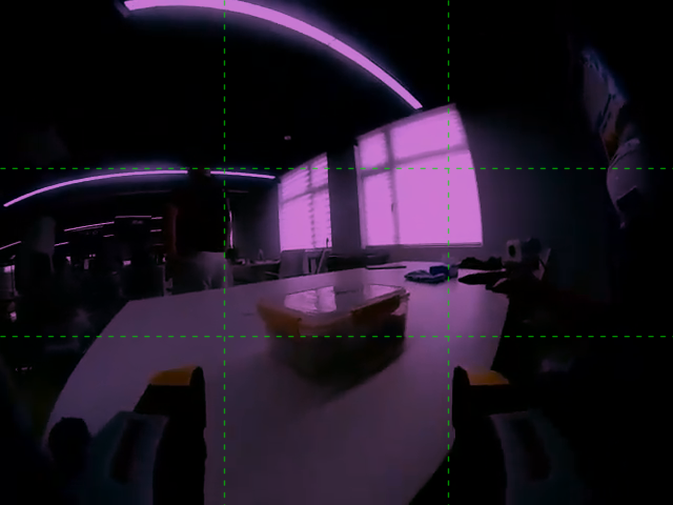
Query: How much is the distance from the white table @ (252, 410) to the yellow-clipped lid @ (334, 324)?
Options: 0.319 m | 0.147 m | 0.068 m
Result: 0.147 m
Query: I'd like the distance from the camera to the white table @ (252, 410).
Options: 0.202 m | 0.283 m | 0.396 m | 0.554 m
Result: 0.202 m
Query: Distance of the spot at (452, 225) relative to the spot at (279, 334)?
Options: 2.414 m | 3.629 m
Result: 2.414 m
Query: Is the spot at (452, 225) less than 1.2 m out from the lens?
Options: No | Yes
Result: No
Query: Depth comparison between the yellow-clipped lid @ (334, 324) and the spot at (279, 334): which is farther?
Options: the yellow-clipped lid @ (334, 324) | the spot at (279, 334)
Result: the spot at (279, 334)
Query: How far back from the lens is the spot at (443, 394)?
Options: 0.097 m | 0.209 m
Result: 0.209 m
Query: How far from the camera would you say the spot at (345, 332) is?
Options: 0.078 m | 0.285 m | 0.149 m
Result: 0.285 m
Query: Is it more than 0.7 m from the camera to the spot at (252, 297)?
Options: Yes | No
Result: Yes
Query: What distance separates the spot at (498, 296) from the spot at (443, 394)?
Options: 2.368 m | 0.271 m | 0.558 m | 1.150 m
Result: 0.558 m
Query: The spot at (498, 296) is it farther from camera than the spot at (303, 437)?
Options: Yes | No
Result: Yes
